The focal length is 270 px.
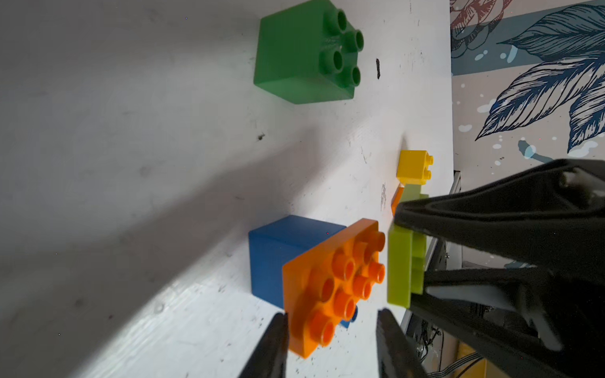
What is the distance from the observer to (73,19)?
0.079 metres

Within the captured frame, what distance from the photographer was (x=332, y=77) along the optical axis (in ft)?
0.365

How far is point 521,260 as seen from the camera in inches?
2.93

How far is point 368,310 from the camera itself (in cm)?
25.7

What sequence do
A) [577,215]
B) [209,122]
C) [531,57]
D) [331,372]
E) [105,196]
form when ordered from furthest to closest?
[531,57] → [331,372] → [209,122] → [105,196] → [577,215]

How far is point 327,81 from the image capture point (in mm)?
111

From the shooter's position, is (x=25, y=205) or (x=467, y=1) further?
(x=467, y=1)

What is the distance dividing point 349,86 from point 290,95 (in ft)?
0.102

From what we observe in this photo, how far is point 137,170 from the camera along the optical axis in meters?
0.096

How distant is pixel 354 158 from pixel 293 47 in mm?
114

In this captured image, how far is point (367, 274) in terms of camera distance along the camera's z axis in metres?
0.132

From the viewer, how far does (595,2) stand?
364mm

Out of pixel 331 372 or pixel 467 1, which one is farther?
pixel 467 1

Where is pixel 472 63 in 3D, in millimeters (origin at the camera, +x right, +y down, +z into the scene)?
(352, -245, 505)

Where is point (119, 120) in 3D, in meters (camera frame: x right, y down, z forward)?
(-0.057, -0.021, 0.090)

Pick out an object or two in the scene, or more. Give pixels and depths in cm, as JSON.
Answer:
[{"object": "blue brick", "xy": [281, 255], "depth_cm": 12.6}, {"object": "orange brick", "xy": [330, 287], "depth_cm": 10.7}, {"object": "lime green brick", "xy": [398, 275], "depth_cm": 10.5}]

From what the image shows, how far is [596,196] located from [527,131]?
57.1 centimetres

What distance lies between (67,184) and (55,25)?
0.040 m
